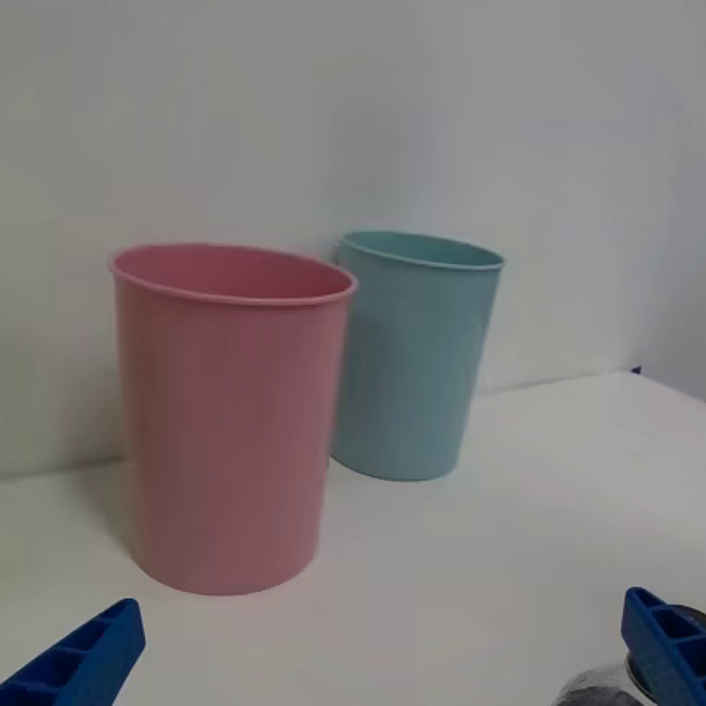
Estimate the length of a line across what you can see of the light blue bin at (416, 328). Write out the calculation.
Physical span: about 26.5 cm
Opposite edges: (377, 476), (425, 237)
Span in pixels = sqrt((425 - 377)^2 + (476 - 237)^2) = 244 px
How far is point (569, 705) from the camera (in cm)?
24.0
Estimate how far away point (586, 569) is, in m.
0.55
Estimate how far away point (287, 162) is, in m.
0.58
